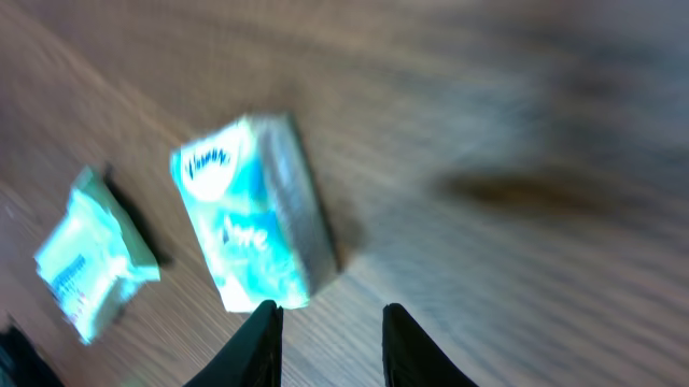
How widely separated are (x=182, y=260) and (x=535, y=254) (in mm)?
187

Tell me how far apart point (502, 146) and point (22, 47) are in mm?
312

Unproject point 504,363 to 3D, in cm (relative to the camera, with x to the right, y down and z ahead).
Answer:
(6.0, 6.4, 12.8)

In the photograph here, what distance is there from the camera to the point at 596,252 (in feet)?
0.346

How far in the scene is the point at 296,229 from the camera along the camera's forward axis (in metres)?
0.138

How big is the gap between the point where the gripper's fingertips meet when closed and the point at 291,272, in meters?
0.041

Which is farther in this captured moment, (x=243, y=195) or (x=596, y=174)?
(x=243, y=195)

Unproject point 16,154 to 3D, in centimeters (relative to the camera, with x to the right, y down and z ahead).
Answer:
(-26.9, -3.1, 28.6)

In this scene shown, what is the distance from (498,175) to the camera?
0.373ft

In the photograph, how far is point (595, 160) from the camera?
10.0 cm

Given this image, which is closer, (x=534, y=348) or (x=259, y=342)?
(x=259, y=342)

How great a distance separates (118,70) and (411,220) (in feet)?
0.597

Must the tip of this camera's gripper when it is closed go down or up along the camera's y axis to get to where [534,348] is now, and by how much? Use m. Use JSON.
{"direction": "down", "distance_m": 0.020}

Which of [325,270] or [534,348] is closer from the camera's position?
[534,348]

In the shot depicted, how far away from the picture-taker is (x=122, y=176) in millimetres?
219

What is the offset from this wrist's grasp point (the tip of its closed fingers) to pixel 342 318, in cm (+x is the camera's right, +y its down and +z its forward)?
(0.1, 2.3, 6.6)

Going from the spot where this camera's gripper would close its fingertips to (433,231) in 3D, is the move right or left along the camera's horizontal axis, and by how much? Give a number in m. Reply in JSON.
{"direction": "right", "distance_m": 0.034}

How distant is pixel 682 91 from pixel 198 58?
17.5 centimetres

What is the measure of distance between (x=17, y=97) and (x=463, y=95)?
1.055 feet

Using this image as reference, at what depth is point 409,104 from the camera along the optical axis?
0.122m

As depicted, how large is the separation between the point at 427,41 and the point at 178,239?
17.4cm

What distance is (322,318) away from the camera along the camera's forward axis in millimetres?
167

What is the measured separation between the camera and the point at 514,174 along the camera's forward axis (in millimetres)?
111

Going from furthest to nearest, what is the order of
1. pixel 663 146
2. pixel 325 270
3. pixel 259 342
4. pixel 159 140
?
1. pixel 159 140
2. pixel 325 270
3. pixel 663 146
4. pixel 259 342

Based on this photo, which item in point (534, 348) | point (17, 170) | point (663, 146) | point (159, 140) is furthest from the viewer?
point (17, 170)

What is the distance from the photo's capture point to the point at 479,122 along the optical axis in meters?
0.112

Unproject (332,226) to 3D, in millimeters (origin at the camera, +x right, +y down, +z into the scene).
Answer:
(-4, 15, 151)
